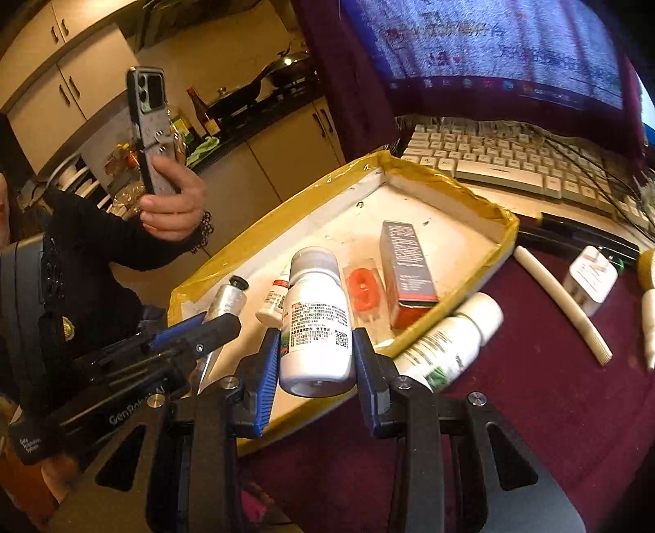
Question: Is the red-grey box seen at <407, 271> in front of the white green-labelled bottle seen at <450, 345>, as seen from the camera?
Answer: Nope

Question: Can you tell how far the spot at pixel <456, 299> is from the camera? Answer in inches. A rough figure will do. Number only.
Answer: 5

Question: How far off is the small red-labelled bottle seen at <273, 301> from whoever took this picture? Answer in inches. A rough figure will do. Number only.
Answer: 8

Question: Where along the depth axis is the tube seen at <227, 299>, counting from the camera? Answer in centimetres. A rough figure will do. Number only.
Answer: 17

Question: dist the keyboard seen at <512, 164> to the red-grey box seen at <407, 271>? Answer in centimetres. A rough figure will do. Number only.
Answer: 20

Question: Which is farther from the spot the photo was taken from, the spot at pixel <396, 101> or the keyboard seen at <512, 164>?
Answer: spot at pixel <396, 101>

